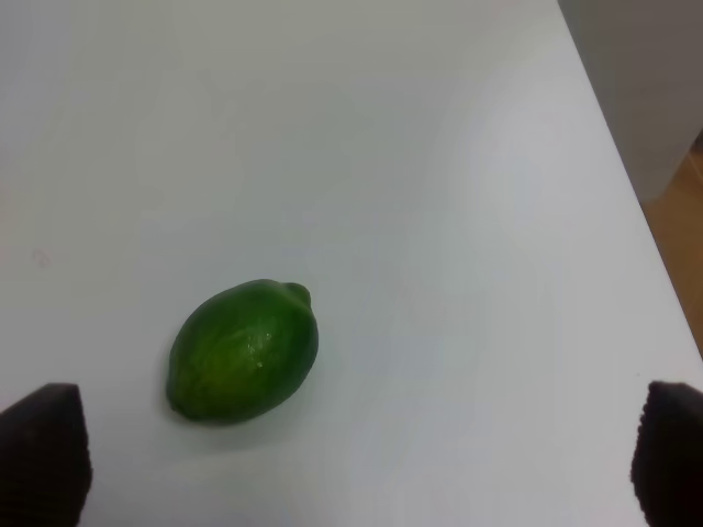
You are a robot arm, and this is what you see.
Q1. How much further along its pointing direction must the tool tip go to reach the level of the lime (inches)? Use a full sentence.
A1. The forward distance from the fingertips along the gripper's pointing direction to the lime is 7.7 in.

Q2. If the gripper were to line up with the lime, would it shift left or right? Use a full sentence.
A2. Relative to the gripper, the lime is on the left.

